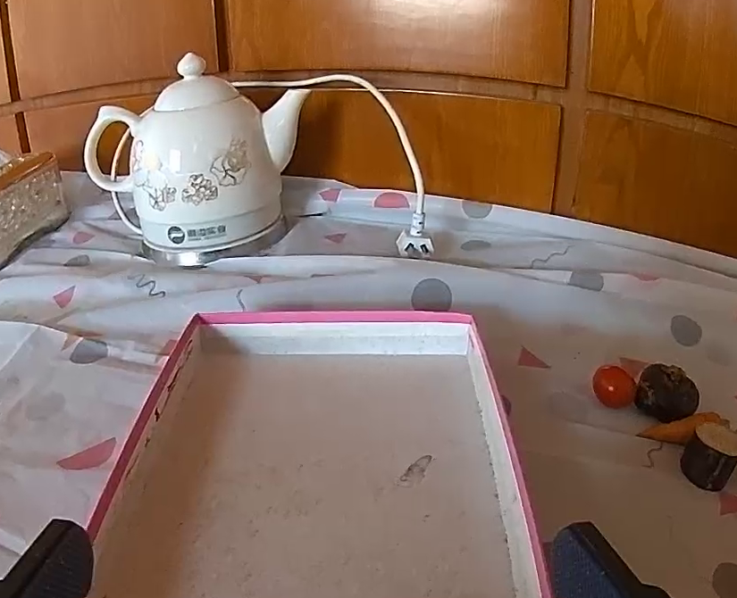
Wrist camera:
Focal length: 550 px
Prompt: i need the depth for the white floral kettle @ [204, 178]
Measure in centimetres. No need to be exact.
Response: 47

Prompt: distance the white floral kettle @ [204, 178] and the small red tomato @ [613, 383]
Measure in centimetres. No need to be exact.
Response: 37

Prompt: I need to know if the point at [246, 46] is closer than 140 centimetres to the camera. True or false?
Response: True.

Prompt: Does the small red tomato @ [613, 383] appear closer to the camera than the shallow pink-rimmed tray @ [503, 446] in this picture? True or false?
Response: False.

